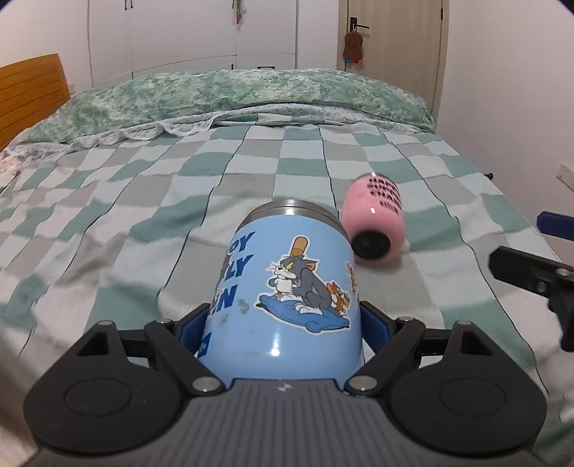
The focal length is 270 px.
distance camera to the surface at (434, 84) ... 1.68 metres
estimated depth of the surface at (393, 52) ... 1.55 metres
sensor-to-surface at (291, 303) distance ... 0.10 metres
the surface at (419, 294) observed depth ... 0.27 metres
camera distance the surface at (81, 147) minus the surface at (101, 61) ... -0.77 metres
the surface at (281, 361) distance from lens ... 0.09 metres
